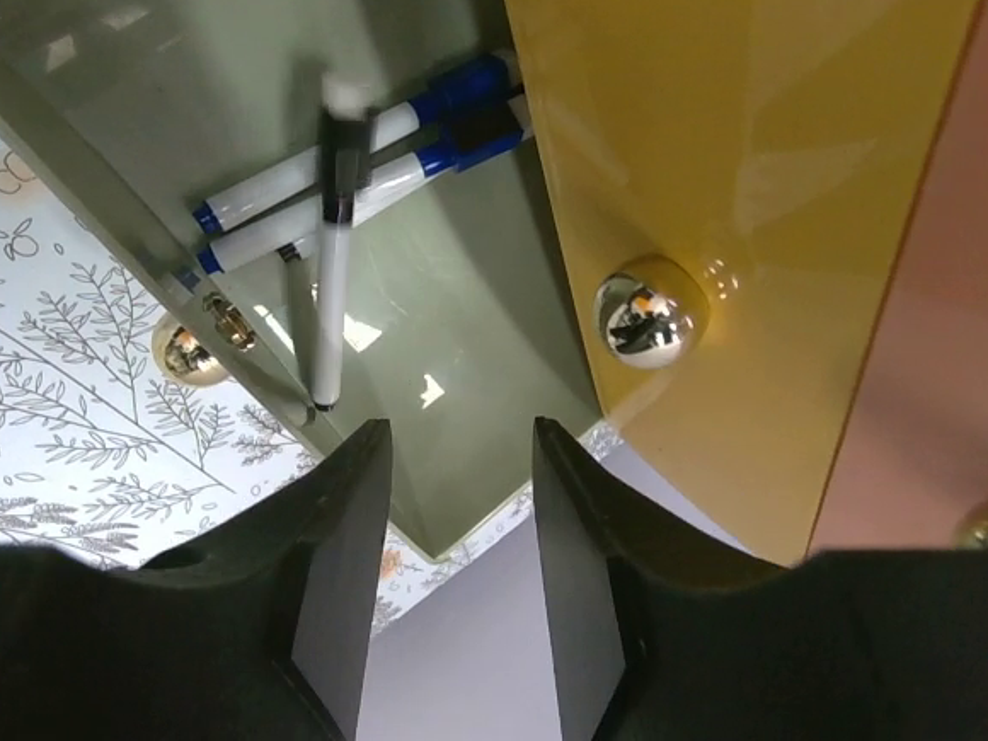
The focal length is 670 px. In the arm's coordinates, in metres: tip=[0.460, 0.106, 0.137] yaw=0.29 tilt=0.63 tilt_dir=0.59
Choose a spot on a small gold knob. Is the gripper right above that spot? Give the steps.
Small gold knob: pixel (648, 305)
Spot straight below the gripper: (293, 245)
Gap right in the picture ≈ 0.032 m
Gap up in the picture ≈ 0.031 m (as if seen from straight overhead; perspective puts the point's pixel below the landing spot)
Picture right, in the arm's axes = (cos(yaw), sin(yaw)) = (cos(0.29), sin(0.29)) = (0.958, 0.286)
Picture up, in the arm's axes = (-sin(yaw), cos(yaw)) = (-0.286, 0.958)
Move = gap right × picture right + gap up × picture up = 0.032 × (0.958, 0.286) + 0.031 × (-0.286, 0.958) = (0.022, 0.039) m
New position = tip + move = (0.460, 0.106) + (0.022, 0.039) = (0.482, 0.145) m
Distance to move = √(0.022² + 0.039²) = 0.045 m
Lined up (within 0.02 m)? 0.045 ≥ 0.02, so no
